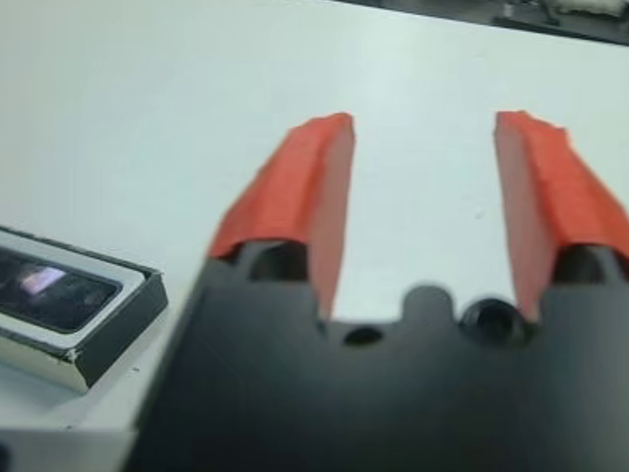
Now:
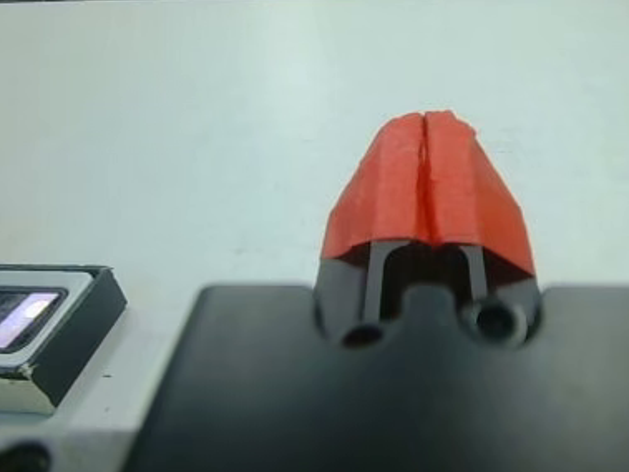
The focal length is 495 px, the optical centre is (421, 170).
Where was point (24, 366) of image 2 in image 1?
[71, 351]
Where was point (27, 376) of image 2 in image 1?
[72, 360]
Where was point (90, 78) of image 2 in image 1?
[194, 63]
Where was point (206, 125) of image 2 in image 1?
[279, 135]
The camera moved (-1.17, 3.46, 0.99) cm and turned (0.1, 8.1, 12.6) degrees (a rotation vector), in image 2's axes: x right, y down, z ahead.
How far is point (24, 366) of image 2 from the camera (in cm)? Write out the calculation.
In image 1: (71, 351)
Lens distortion: small
With the camera's turn undone = (71, 351) rotated by (-0.1, -8.1, -12.6) degrees = (11, 461)
Disparity in y = 461 - 366 = 95 px
Pixels from centre = 461 - 170 = 291 px
Depth = (focal length × move down - pixels from centre × move ahead) / disparity = (495 × 3.46 - 291 × 0.99) / 95 = (1712.7 - 288.09) / 95 = 1424.61 / 95 = 15.0 cm
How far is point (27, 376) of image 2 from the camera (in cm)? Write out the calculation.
In image 1: (72, 360)
Lens distortion: small
With the camera's turn undone = (72, 360) rotated by (-0.1, -8.1, -12.6) degrees = (14, 471)
Disparity in y = 471 - 376 = 95 px
Pixels from centre = 471 - 170 = 301 px
Depth = (focal length × move down - pixels from centre × move ahead) / disparity = (495 × 3.46 - 301 × 0.99) / 95 = (1712.7 - 297.99) / 95 = 1414.71 / 95 = 14.9 cm
